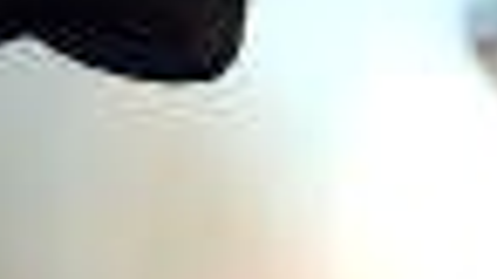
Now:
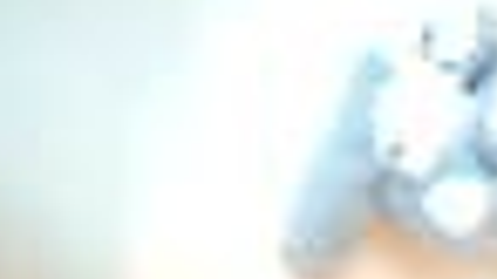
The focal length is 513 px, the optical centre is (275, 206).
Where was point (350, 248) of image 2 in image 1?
out of view
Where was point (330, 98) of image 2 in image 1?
out of view
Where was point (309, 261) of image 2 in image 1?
out of view
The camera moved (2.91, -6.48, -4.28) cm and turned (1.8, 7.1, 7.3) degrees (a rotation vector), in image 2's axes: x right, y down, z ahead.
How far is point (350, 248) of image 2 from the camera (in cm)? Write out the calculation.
Same point in image 1: out of view, so can't triangulate
Depth: about 18.0 cm
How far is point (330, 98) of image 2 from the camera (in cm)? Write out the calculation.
Same point in image 1: out of view, so can't triangulate
Depth: about 17.8 cm
